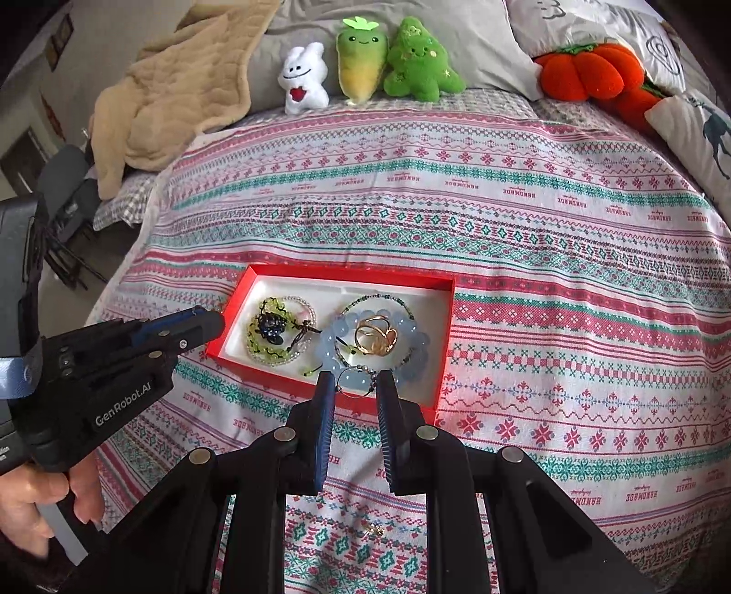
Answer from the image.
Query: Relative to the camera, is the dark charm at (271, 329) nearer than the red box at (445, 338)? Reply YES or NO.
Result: NO
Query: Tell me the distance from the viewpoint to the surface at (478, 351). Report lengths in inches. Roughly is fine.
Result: 8 in
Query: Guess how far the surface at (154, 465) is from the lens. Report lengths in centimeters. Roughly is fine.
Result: 20 cm
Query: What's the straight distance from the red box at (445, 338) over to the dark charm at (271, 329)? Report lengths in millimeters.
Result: 132 mm
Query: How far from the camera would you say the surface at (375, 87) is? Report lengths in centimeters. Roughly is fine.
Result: 48 cm
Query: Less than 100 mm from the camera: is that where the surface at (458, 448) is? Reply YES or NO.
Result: YES
